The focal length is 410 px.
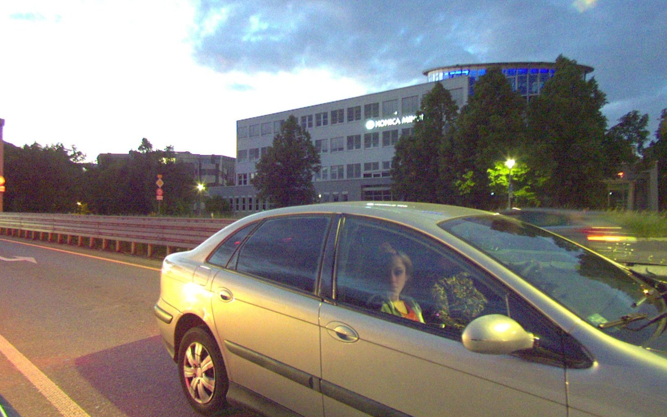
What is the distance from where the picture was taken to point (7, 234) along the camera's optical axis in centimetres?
2018

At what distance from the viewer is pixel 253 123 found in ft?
207

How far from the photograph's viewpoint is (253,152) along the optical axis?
63.1 m

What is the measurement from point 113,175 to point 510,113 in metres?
64.6

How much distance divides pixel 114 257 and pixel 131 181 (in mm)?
54308

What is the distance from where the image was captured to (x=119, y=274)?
870cm

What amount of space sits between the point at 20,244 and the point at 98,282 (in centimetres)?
1114

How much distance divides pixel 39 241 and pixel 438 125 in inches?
1188

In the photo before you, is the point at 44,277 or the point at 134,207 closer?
the point at 44,277

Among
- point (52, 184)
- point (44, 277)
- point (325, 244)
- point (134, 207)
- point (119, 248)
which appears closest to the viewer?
point (325, 244)

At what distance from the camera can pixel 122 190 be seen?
61.2m

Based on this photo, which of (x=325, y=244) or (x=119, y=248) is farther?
(x=119, y=248)

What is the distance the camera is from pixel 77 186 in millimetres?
55287

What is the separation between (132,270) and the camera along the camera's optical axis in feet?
30.3

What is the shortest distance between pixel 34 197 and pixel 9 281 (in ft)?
171

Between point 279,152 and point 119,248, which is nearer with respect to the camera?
point 119,248

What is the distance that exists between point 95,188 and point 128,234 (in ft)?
211

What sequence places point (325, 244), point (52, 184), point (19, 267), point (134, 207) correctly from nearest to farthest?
point (325, 244)
point (19, 267)
point (52, 184)
point (134, 207)

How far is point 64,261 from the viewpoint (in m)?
11.1

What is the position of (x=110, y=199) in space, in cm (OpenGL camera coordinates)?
(-3711, 149, -6650)

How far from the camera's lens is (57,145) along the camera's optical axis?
65.5 metres

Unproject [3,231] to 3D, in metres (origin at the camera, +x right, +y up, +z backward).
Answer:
(-17.75, -1.22, -21.38)

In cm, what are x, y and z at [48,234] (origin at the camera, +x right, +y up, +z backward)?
(-1156, -101, -1618)
